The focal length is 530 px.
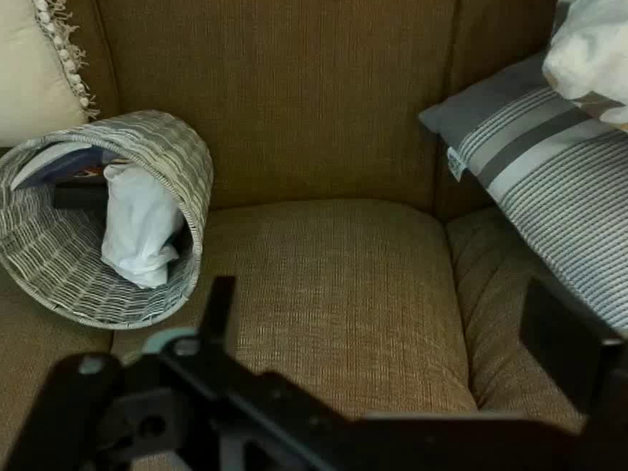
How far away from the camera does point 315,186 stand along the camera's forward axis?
0.918m

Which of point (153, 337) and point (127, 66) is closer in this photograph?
point (153, 337)

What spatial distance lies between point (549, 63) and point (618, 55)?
56 mm

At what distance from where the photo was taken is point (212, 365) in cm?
10.9

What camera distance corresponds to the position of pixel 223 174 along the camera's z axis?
907 mm

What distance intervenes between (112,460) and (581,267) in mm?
686

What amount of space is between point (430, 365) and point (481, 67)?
1.478 feet

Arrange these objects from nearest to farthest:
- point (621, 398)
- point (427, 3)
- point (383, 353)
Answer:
point (621, 398) → point (383, 353) → point (427, 3)

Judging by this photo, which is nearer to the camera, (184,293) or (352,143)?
(184,293)

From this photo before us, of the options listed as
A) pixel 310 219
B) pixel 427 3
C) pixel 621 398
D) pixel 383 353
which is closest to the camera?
pixel 621 398

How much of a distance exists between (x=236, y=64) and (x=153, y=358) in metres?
0.764

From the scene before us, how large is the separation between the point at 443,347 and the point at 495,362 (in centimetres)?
7.3

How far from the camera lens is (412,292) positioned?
0.756m

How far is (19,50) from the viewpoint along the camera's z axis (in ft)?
2.249

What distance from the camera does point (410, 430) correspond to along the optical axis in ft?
0.309

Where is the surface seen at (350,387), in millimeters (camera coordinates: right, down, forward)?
(44, 190, 664)

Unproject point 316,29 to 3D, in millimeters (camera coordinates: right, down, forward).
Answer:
(2, -305, 791)

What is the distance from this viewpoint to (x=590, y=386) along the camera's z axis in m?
0.132

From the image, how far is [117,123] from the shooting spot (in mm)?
664

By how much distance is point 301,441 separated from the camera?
0.081 m

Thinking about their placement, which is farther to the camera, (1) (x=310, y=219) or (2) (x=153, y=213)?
(1) (x=310, y=219)

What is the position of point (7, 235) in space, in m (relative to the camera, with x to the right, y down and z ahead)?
(-0.400, 0.000, 0.665)
